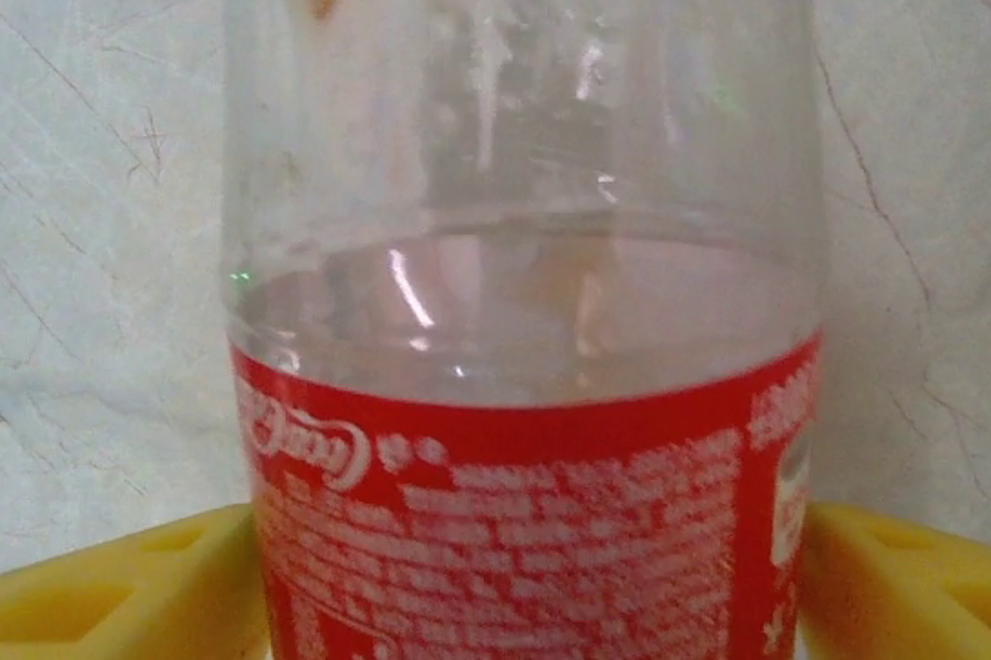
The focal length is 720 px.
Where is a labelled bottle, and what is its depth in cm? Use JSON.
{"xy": [462, 399], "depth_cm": 5.7}
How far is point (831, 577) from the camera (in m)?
0.08
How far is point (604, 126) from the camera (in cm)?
10.4
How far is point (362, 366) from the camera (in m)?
0.06
